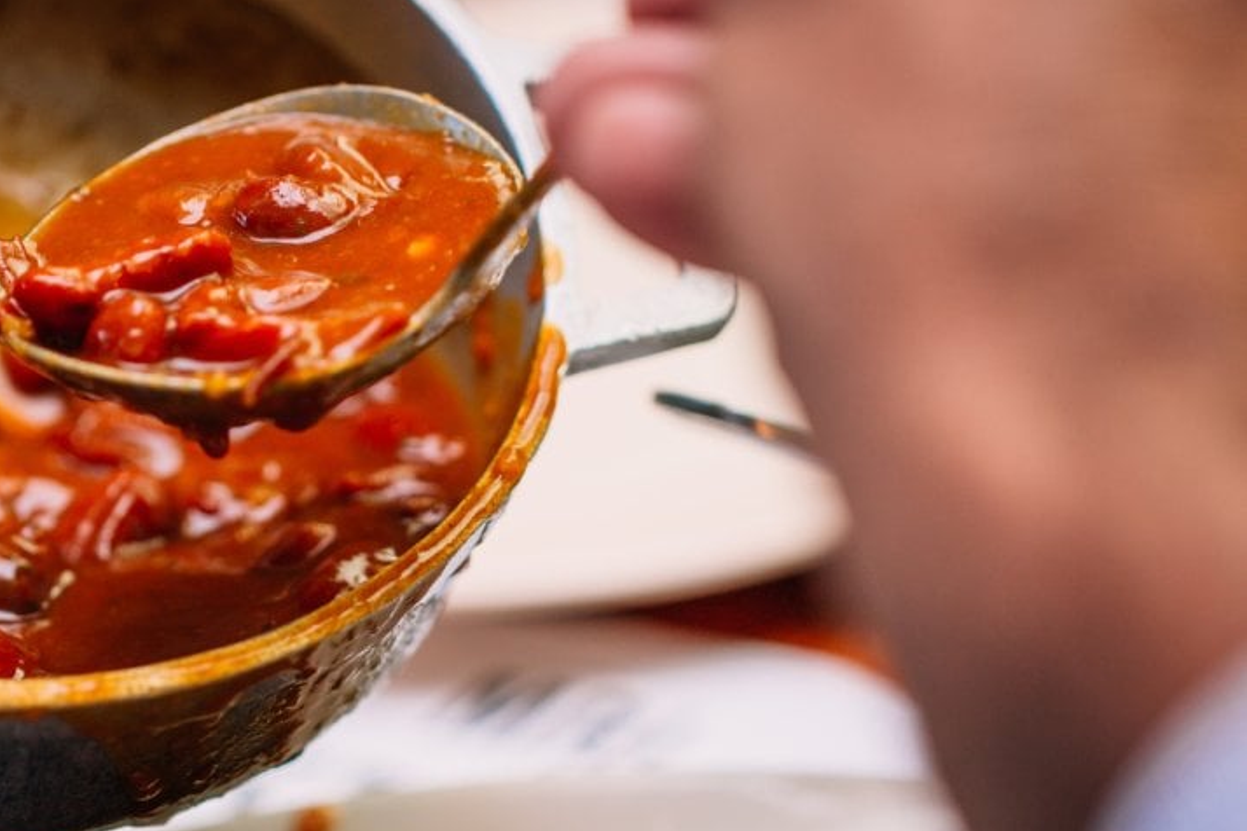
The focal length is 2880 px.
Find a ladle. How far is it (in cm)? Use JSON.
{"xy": [330, 379], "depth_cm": 36.6}
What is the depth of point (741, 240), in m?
0.302
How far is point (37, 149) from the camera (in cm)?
51.1
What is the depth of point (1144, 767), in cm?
27.7
